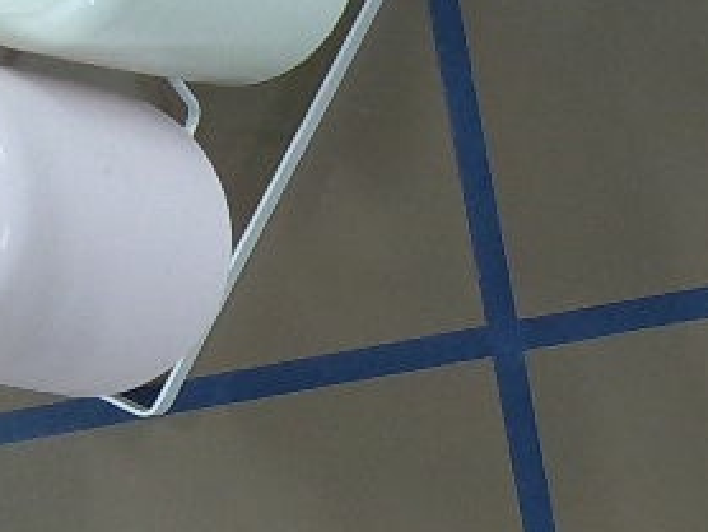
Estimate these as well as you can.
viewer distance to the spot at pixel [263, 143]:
39 cm
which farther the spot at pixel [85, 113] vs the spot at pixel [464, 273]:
the spot at pixel [464, 273]
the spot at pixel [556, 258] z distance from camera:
37 cm
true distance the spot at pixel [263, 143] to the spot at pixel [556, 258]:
10 cm
